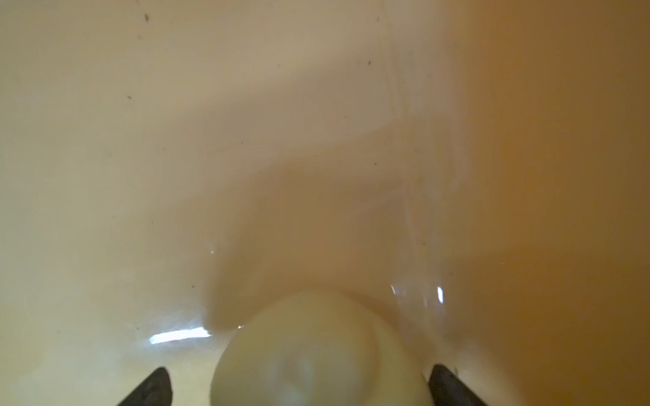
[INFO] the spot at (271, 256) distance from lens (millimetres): 108
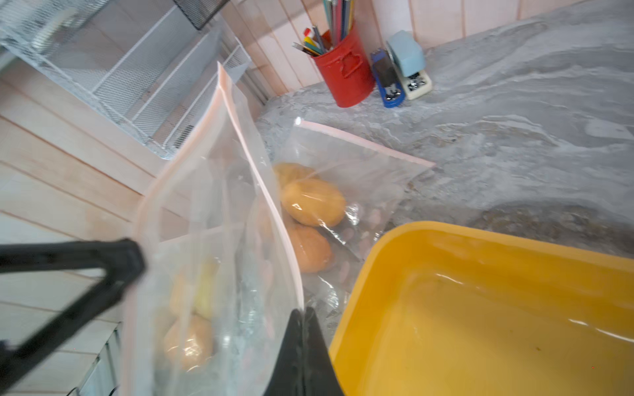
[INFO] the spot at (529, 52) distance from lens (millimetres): 307
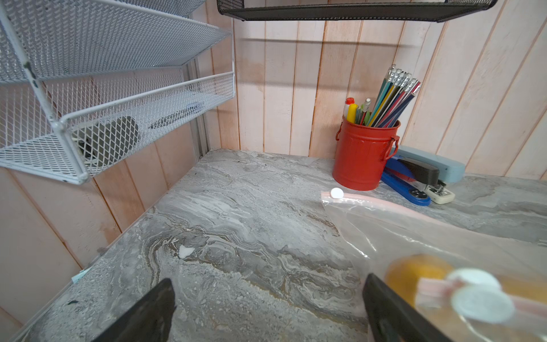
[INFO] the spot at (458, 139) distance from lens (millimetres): 400
